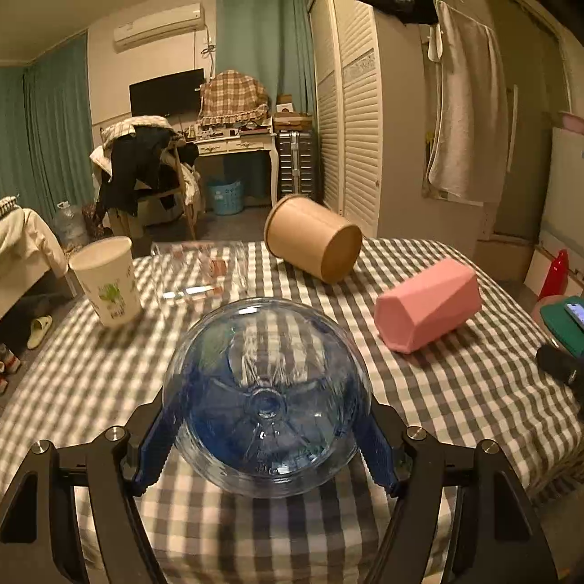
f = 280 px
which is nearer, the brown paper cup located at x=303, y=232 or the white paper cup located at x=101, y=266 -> The white paper cup
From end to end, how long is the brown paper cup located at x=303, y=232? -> About 113 mm
